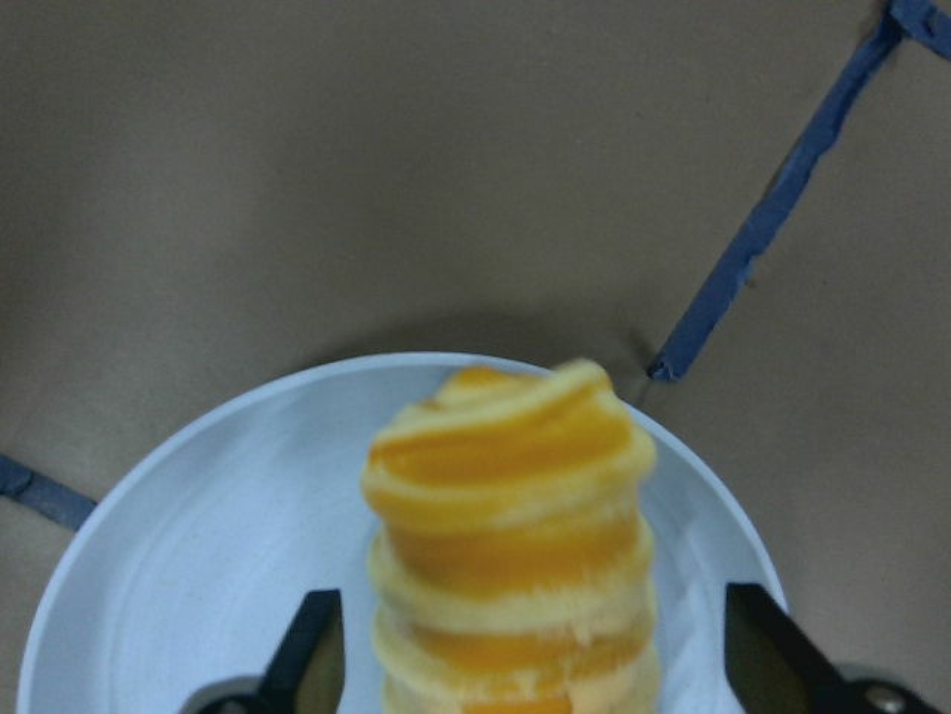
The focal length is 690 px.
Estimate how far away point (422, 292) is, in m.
0.19
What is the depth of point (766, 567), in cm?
18.0
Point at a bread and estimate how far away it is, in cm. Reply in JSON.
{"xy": [513, 521], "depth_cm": 14.7}
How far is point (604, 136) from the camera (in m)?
0.19
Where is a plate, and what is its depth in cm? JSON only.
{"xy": [210, 552], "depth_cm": 18.6}
